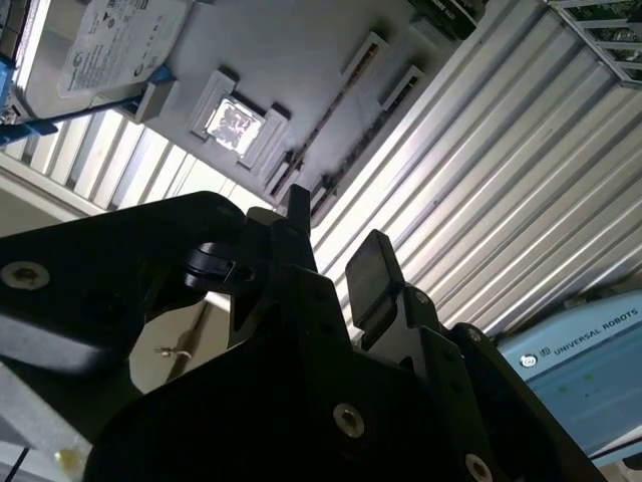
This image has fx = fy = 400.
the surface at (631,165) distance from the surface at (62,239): 402 mm
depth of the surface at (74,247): 75 mm
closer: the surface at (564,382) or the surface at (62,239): the surface at (62,239)
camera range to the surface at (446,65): 297 mm
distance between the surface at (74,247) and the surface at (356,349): 59 mm
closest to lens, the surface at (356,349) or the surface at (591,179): the surface at (356,349)
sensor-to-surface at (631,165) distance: 326 mm
